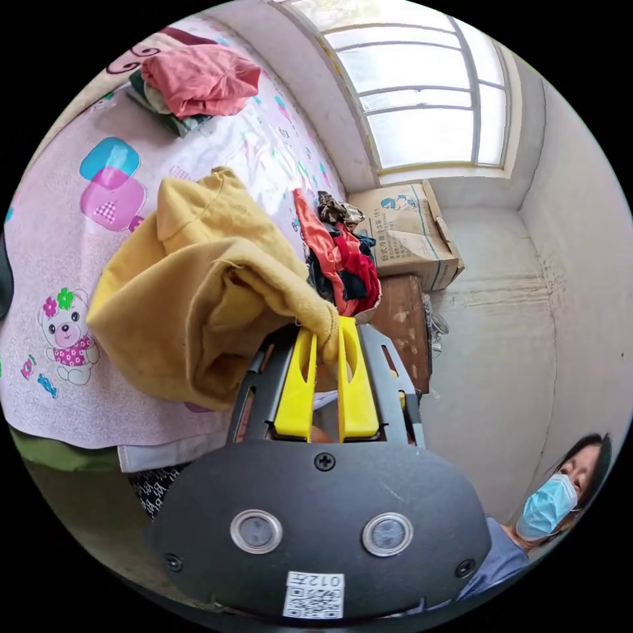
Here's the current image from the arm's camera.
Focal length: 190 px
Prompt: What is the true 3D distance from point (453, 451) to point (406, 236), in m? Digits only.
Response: 2.36

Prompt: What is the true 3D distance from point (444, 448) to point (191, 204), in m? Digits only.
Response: 2.66

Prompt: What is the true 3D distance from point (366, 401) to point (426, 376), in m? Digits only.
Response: 1.48

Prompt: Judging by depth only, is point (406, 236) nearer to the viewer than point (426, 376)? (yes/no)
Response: no

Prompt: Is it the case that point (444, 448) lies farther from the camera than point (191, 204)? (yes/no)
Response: yes

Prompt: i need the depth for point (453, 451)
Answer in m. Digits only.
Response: 1.44

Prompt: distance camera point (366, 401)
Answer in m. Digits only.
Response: 0.07

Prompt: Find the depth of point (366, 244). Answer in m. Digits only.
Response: 1.05

